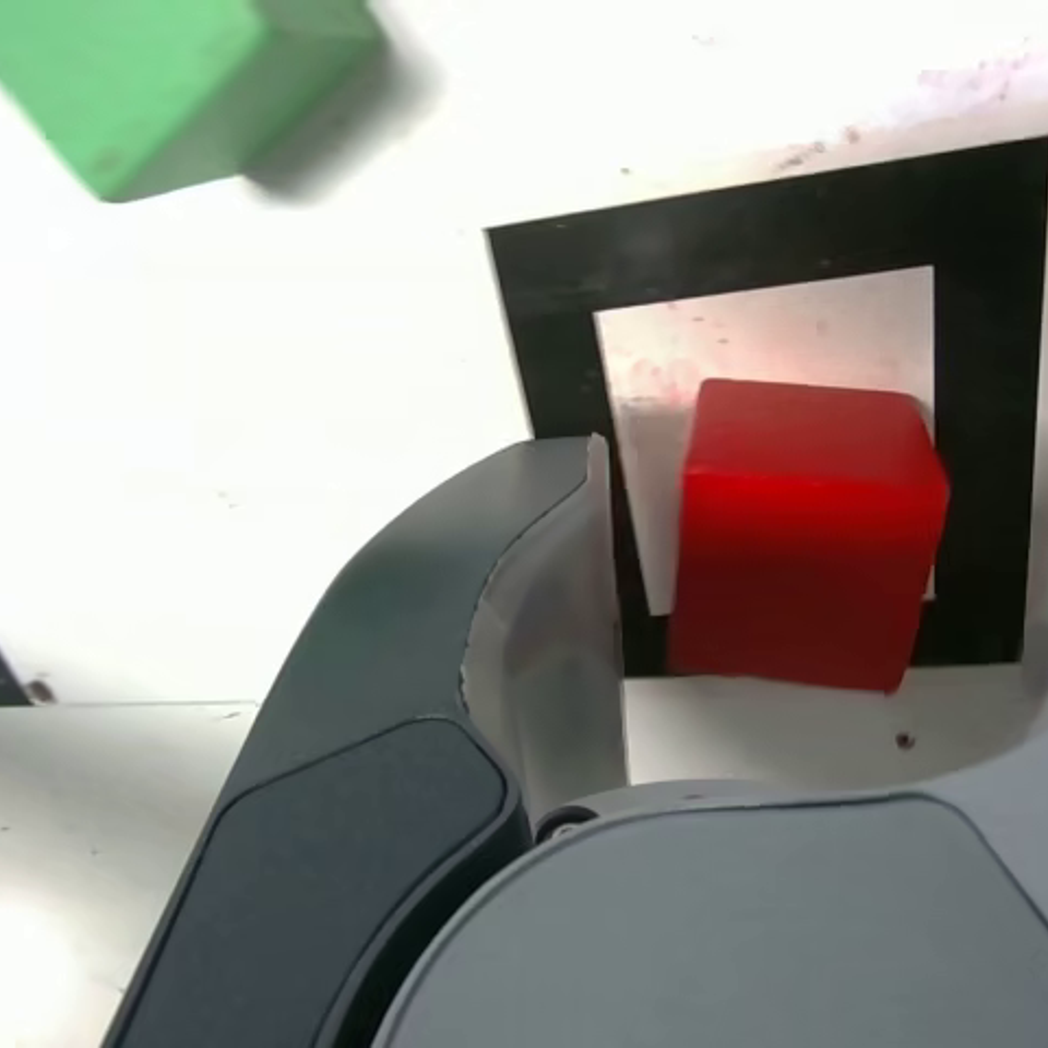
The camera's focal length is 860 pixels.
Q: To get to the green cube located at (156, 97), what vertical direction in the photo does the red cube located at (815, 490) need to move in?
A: Up
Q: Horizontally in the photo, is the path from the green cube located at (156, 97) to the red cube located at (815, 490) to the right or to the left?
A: Right
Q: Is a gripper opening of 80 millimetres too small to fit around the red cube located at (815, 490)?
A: Nope
